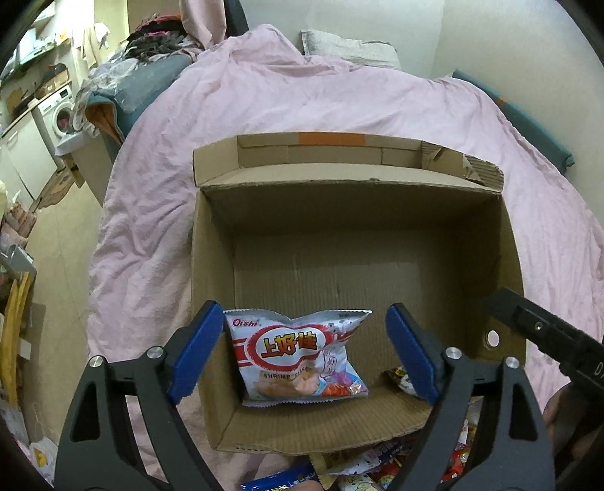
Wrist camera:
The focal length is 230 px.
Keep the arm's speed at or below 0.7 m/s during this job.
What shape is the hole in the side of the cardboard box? The hole looks round.
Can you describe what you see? My gripper is reaching toward a packaged snack in a cardboard box on a pink-covered bed, with more colorful packets nearby and a washing machine in the background.
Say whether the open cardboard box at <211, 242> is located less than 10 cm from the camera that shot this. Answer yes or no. no
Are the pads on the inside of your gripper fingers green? No, they're blue.
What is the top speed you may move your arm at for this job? I may move my arm at up to 0.7 m/s.
